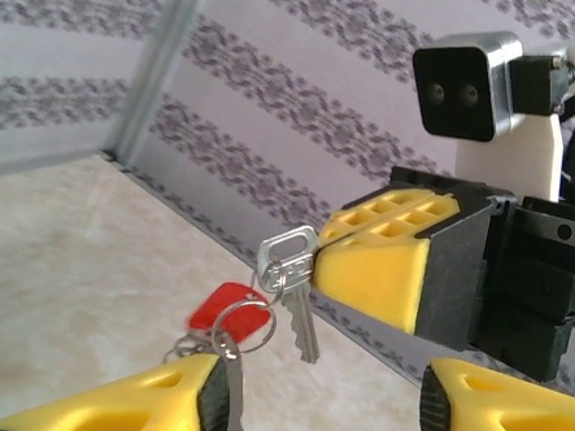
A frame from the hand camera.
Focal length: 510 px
Input: In terms of depth, which comes first from the camera: the small silver key at x=288, y=270 or the spot at x=194, y=430?
Output: The spot at x=194, y=430
Input: Is it the spot at x=109, y=135 or the spot at x=18, y=39 that's closer to the camera?
Output: The spot at x=18, y=39
Input: Taking 3 centimetres as the threshold, is the spot at x=126, y=414 beyond it from the camera?
Output: Yes
Input: How far from the camera would you say the spot at x=116, y=423 is?
Output: Approx. 7.5 centimetres
Input: Measure the straight-line distance from the spot at x=116, y=423 to the small silver key at x=288, y=270.
Output: Approx. 10.5 centimetres
Input: Find the depth of the spot at x=557, y=175.
Output: Approx. 20.6 centimetres
